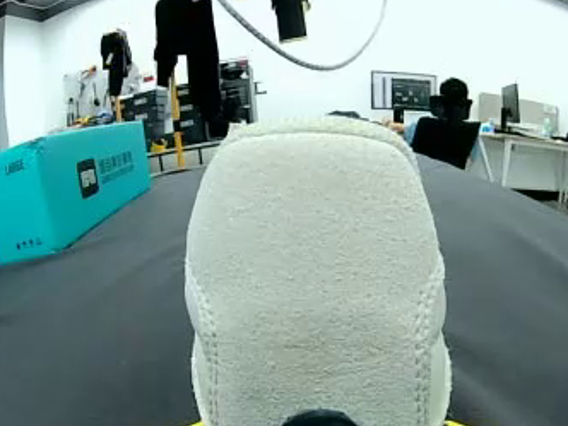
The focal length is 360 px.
deeper object, the surface at (132, 81) vs the surface at (252, 248) = The surface at (132, 81).
the surface at (89, 257) range from camera = 381 millimeters.
range offset the surface at (488, 159) behind the surface at (437, 154) = 716 millimeters.
the surface at (442, 202) camera depth = 451 millimeters.
the surface at (512, 224) depth estimate = 351 millimeters.
